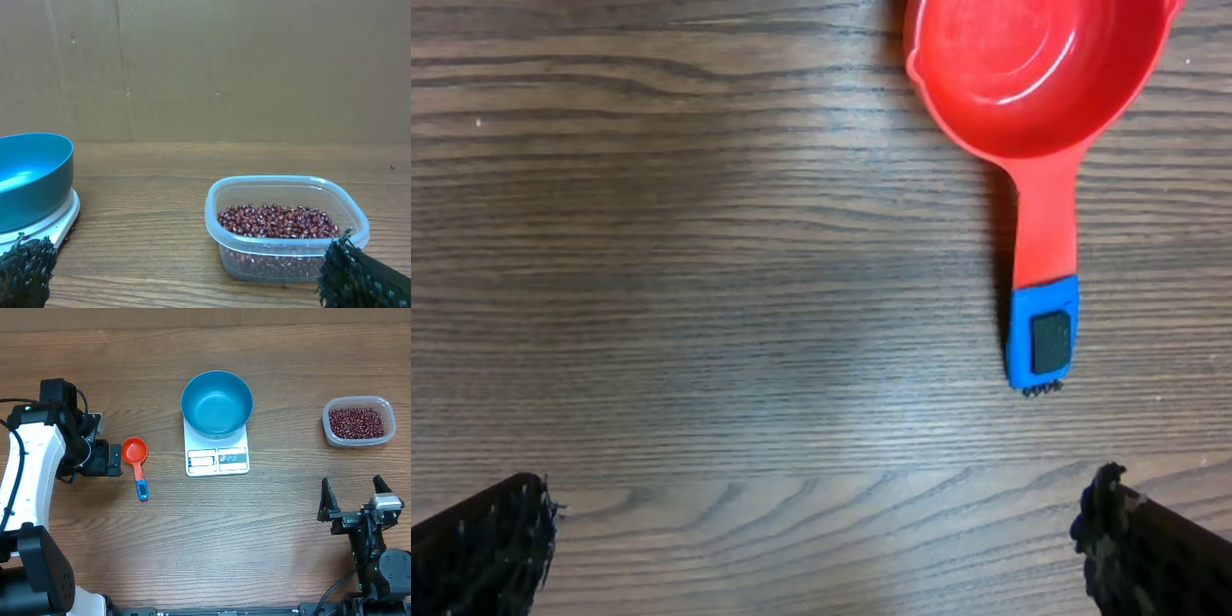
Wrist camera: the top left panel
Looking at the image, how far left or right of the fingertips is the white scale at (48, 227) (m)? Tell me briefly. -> 0.178 metres to the left, roughly.
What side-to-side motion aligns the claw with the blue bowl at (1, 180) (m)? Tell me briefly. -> 0.277 metres to the left, roughly.
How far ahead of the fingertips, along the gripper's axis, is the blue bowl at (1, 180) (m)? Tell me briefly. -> Looks like 0.273 metres.
